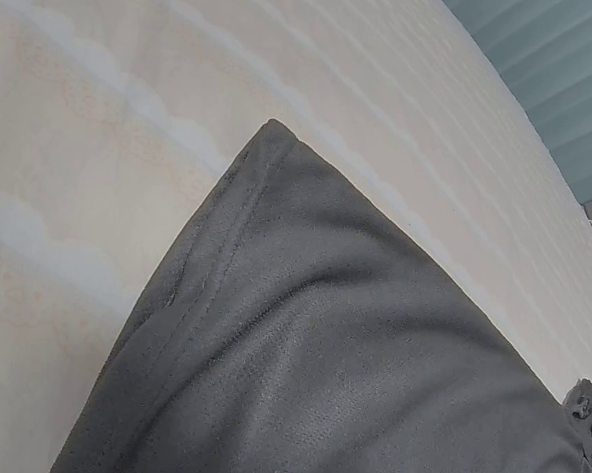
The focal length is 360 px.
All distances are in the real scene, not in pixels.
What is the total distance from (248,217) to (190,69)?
9.0 cm

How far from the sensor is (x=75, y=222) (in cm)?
11.7

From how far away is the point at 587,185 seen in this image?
1.34 meters

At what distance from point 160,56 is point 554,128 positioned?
1.58 m

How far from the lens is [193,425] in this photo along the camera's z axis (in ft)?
0.34

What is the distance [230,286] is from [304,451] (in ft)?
0.23

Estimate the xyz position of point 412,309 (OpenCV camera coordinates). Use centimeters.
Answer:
(6.5, 3.9, 19.3)

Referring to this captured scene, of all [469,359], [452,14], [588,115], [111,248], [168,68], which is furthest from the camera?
[588,115]

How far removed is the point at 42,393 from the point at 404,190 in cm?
24.2

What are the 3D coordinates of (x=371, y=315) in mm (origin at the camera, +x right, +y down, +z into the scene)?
(37, 38, 173)

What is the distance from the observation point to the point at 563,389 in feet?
1.07

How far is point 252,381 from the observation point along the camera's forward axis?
0.12 metres

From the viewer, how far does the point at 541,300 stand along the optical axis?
37.2 centimetres

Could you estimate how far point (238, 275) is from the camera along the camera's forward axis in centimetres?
14.1

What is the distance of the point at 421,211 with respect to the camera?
26.2cm

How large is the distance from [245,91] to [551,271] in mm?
483

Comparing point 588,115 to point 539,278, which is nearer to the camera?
point 539,278

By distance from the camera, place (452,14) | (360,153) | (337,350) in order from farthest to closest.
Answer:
(452,14) → (360,153) → (337,350)

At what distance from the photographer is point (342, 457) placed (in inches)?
5.03

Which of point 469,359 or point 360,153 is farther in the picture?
point 360,153

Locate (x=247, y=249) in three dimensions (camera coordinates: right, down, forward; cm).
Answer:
(-2.0, 0.5, 14.8)

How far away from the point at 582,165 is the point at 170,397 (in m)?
1.78

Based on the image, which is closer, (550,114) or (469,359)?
(469,359)
